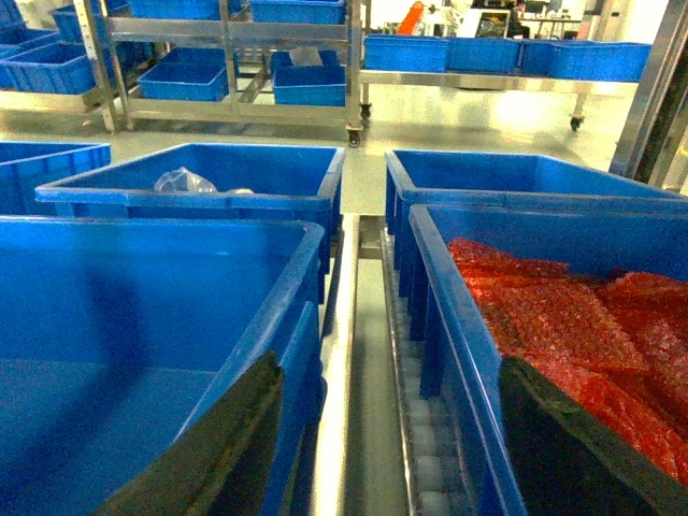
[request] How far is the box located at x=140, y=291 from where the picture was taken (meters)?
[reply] About 0.407 m.
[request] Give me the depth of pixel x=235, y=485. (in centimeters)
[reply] The depth is 6.7 cm.
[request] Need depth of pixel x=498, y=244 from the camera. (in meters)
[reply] Around 0.508 m.
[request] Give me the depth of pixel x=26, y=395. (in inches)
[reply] 16.2 in from the camera.
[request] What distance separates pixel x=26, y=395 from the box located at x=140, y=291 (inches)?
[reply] Roughly 5.9 in in a straight line.
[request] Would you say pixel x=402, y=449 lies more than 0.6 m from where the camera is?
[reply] no
